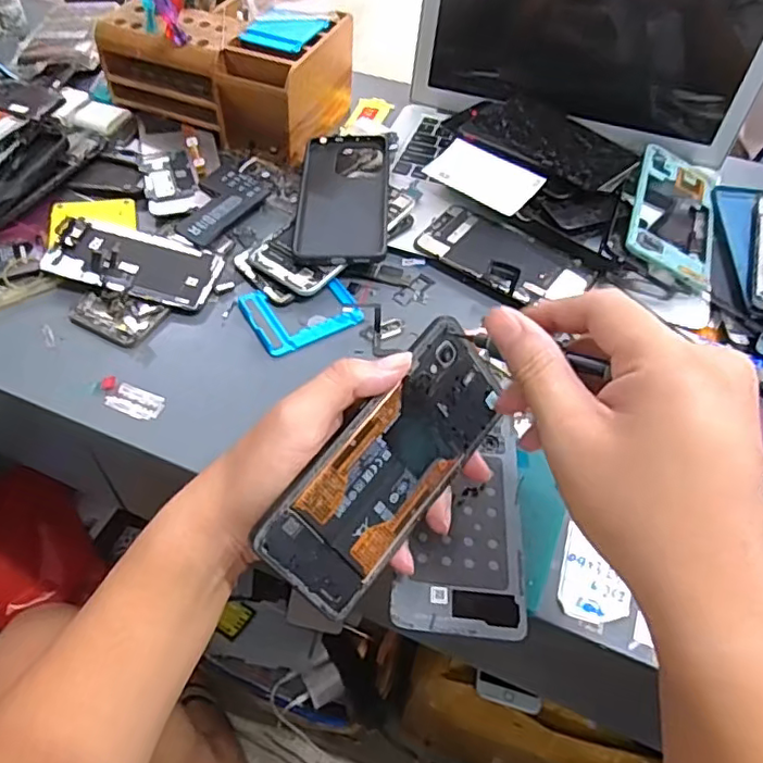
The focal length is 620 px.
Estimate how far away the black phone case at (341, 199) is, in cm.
55.2
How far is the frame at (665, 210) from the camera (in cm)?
53.7
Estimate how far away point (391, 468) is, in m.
0.329
